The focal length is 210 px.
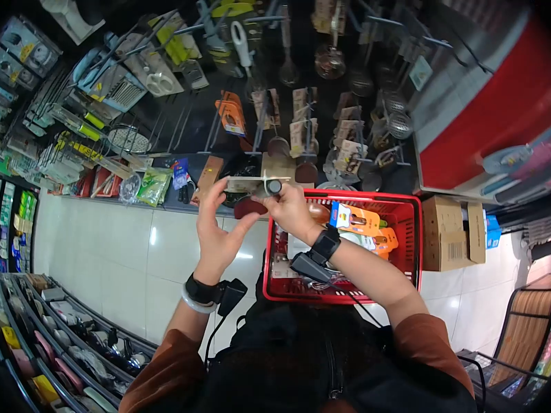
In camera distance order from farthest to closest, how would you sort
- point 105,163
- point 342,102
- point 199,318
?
point 105,163
point 342,102
point 199,318

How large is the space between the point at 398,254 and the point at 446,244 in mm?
206

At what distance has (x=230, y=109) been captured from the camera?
0.59 meters

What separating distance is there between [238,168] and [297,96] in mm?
667

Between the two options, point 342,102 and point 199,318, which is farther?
point 342,102

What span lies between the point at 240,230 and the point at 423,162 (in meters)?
0.52

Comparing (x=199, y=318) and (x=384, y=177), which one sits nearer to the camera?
(x=199, y=318)

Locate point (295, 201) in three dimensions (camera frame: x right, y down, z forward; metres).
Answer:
(0.032, -0.008, 0.336)

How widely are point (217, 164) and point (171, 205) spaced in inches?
15.21

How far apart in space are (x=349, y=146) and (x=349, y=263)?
1.059ft

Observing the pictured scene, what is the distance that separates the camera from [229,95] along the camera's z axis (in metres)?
0.58

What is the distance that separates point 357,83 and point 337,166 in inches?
10.15

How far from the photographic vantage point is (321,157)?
106.3 centimetres

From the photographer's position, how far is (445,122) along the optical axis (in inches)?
14.41

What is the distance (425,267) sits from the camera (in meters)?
0.49

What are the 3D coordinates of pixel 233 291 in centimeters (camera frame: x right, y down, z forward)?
(-6.6, 13.5, 31.6)

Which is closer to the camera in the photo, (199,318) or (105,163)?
(199,318)

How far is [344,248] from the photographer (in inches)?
12.52

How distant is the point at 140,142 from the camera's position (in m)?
0.73

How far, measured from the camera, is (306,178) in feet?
2.73

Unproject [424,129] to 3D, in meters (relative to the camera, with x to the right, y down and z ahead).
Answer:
(0.422, -0.216, 0.463)

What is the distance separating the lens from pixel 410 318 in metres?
0.23

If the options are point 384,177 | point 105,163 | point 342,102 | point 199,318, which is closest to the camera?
point 199,318
